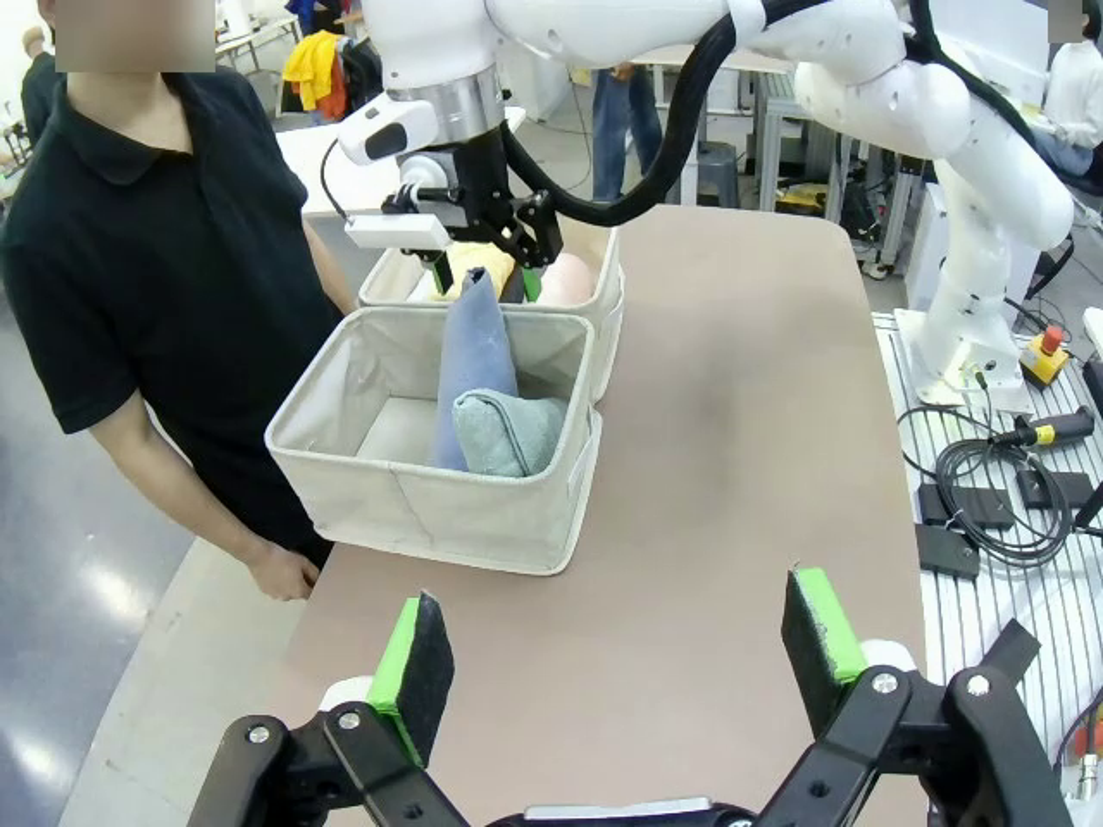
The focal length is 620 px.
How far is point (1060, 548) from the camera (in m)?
0.654
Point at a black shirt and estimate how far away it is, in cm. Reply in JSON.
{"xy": [162, 279], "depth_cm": 53.9}
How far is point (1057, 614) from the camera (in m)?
0.593
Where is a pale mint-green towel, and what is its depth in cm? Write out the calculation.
Pixel: (507, 435)
Opposite edges: (500, 477), (511, 396)
Size in pixels = sqrt((511 - 500)**2 + (477 - 396)**2) = 82 px
Real size ~ 6.6 cm
Distance = focal length * real size / size in pixels = 620 * 6.6 / 82 = 49.9 cm
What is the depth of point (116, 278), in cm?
49.8
